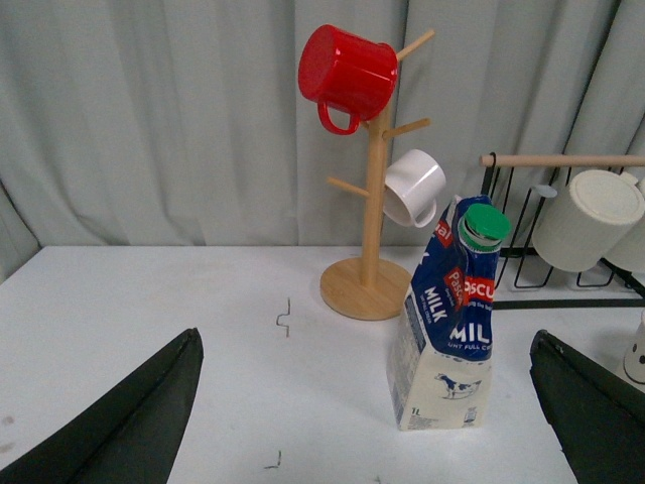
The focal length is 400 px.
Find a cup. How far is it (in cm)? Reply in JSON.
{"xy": [415, 178], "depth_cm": 46.5}
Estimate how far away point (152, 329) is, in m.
0.483
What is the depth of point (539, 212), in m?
0.464
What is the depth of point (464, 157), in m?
0.540
